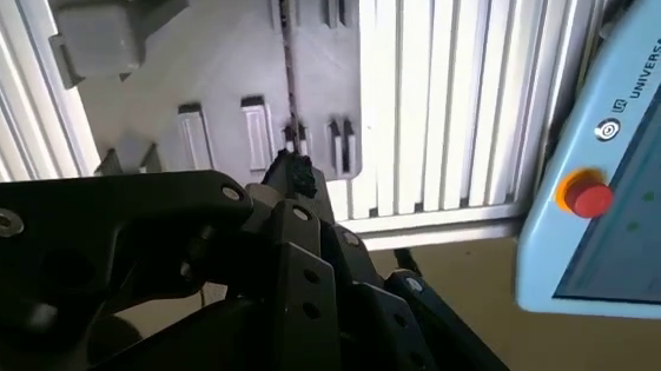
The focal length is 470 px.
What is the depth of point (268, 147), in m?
0.36
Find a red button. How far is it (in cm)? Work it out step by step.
Location: (588, 196)
Opposite edges: (571, 185), (607, 211)
Size in pixels = √((607 − 571)² + (211 − 185)²) = 44 px
True size ≈ 3.2 cm
Distance from the camera = focal length × true size / size in pixels = 470 × 3.2 / 44 = 34.2 cm
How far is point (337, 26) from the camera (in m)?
0.32
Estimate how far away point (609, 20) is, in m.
0.33
